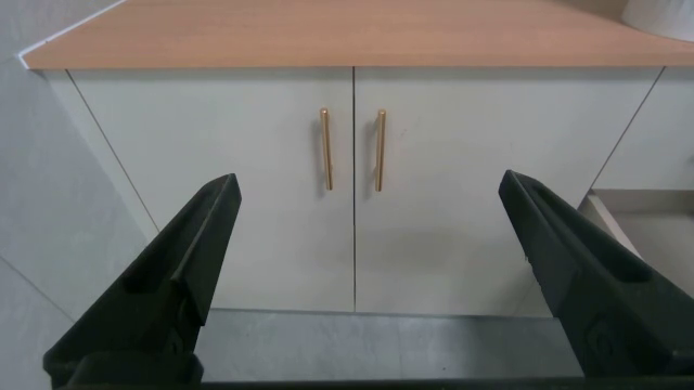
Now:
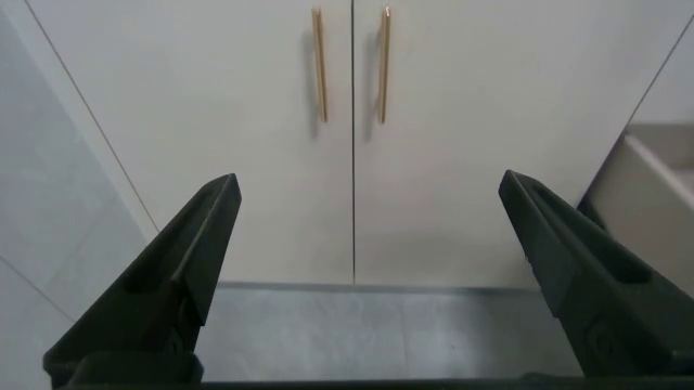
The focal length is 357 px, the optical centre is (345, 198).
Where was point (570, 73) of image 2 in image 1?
[540, 151]
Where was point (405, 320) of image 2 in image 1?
[400, 341]
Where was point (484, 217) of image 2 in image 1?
[470, 258]
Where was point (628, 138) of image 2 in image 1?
[592, 197]
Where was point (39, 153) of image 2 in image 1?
[84, 215]
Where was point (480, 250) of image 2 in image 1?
[468, 284]
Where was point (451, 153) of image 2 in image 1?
[439, 209]
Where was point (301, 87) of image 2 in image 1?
[309, 159]
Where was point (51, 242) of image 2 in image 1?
[93, 289]
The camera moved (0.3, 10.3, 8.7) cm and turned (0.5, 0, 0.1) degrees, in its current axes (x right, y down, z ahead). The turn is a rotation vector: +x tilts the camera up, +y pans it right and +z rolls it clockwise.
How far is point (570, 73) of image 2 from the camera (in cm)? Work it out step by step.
In image 1: (540, 151)
Lens distortion: small
With the camera's turn undone = (540, 151) rotated by (-0.5, 0, -0.1) degrees = (540, 154)
Shift in y = 154 - 73 = 81 px
Pixels from centre = 154 - 198 = -44 px
Depth = (focal length * move down - pixels from centre * move ahead) / shift = (357 * 10.3 - (-44) * 8.7) / 81 = (3677.1 - (-382.8)) / 81 = 4059.9 / 81 = 50.1 cm
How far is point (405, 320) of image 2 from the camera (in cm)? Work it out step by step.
In image 1: (400, 341)
Lens distortion: small
With the camera's turn undone = (400, 341) rotated by (-0.5, 0, -0.1) degrees = (400, 345)
Shift in y = 345 - 320 = 25 px
Pixels from centre = 345 - 198 = 147 px
Depth = (focal length * move down - pixels from centre * move ahead) / shift = (357 * 10.3 - 147 * 8.7) / 25 = (3677.1 - 1278.9) / 25 = 2398.2 / 25 = 95.9 cm
